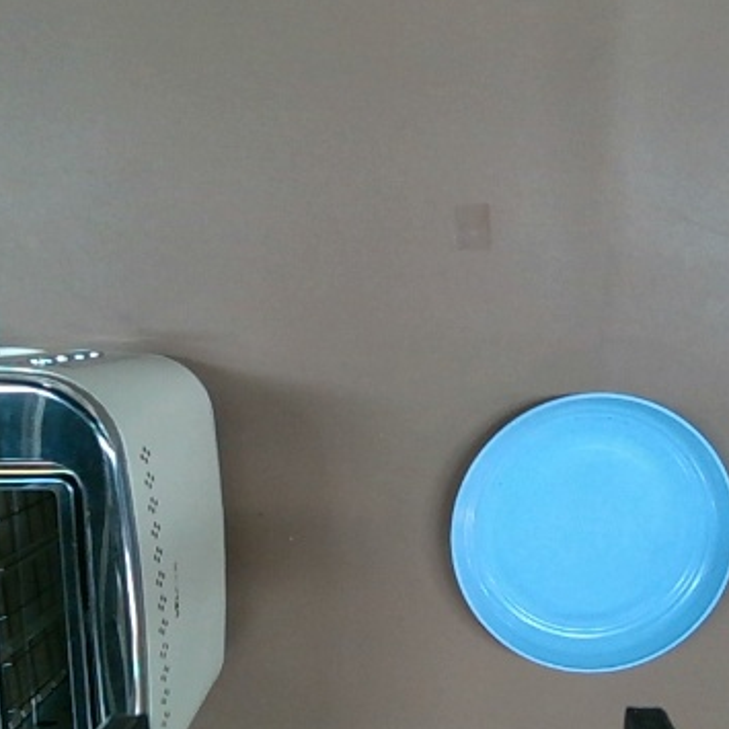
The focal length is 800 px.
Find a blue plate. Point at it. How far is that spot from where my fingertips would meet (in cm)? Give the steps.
Where the fingertips would meet: pixel (394, 726), depth ≈ 16.4 cm
Blue plate: pixel (594, 524), depth ≈ 56.1 cm
Forward = object depth − fingertip depth = 56.1 − 16.4 = 39.7 cm
Right of the fingertips ≈ 11.6 cm
Down from the fingertips ≈ 0.7 cm
Straight-line distance = √(forward² + right² + down²) = √(39.7² + 11.6² + 0.7²) = 41.4 cm
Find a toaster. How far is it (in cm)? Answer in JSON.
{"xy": [70, 463], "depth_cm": 36.7}
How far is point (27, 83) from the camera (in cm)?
51.3
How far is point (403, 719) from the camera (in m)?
0.585
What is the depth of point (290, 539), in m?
0.563
